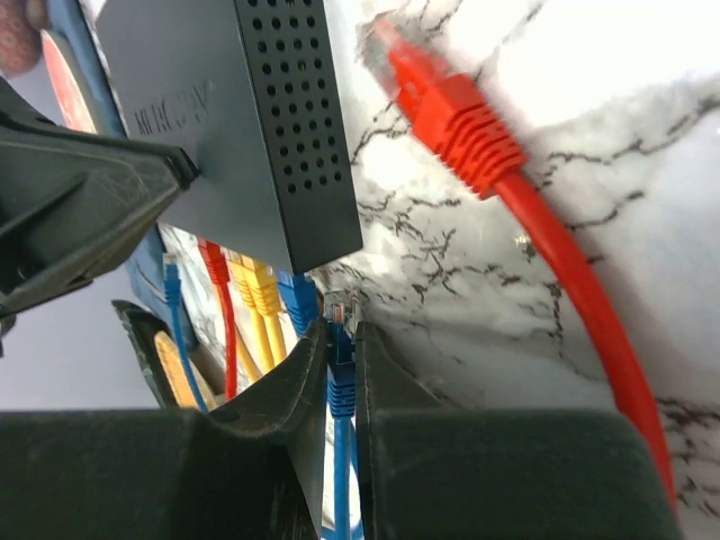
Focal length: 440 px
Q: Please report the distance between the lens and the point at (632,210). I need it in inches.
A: Around 2.8 in.
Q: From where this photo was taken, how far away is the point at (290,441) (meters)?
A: Roughly 0.070 m.
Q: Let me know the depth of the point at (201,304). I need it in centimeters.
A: It's 35.1 cm away.
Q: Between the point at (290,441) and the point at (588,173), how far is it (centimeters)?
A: Approximately 6.6 cm.
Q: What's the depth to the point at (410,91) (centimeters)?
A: Depth: 9.1 cm.
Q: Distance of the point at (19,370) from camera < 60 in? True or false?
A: true
